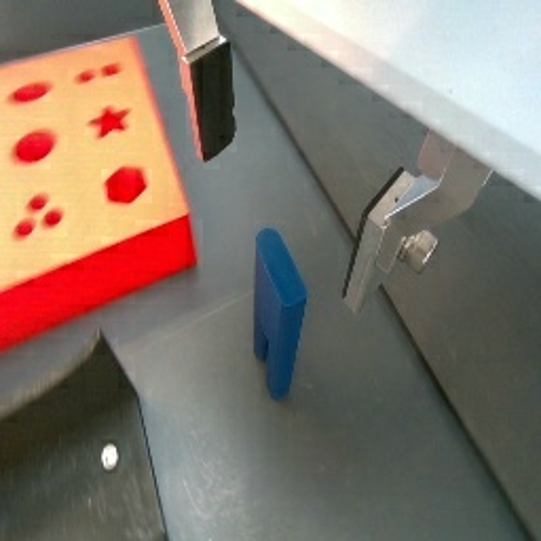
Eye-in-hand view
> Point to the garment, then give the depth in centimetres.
Garment not visible.
> Tell me how far into the scene the small blue plastic peg sits, measured from the camera. Use centimetres.
17.2
> Find the flat red-orange board. Give the pixel, then the depth in centimetres.
(94, 254), 24.0 centimetres
